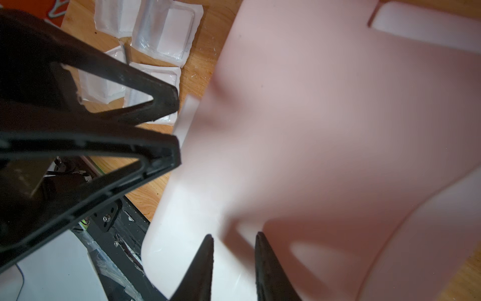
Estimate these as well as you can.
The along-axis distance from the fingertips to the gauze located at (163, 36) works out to 28 centimeters.
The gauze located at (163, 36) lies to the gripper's left.
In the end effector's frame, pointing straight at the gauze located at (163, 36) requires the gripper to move up.
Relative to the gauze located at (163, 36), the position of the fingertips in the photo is lower.
